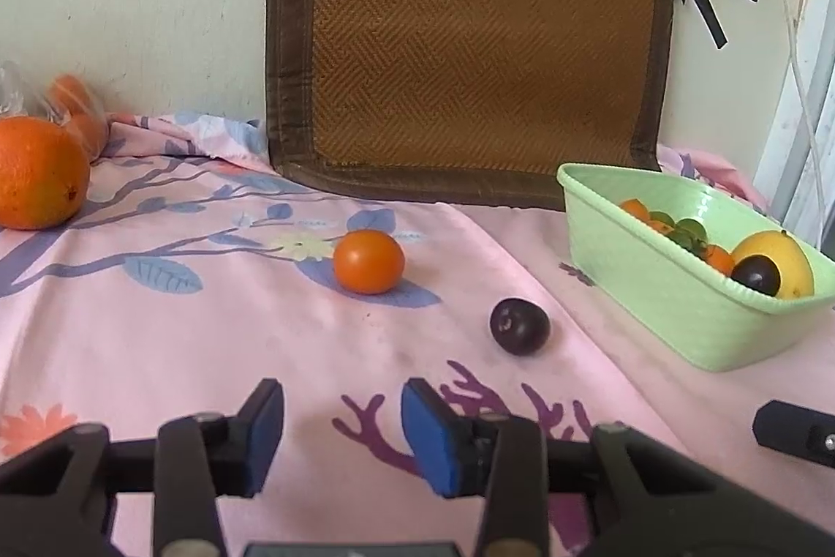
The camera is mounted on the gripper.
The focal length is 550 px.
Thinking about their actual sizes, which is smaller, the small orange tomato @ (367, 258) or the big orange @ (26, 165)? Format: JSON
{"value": "small orange tomato"}
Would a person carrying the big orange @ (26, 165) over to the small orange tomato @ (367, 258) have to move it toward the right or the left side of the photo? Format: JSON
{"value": "right"}
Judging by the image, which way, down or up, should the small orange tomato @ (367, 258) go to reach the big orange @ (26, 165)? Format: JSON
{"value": "up"}
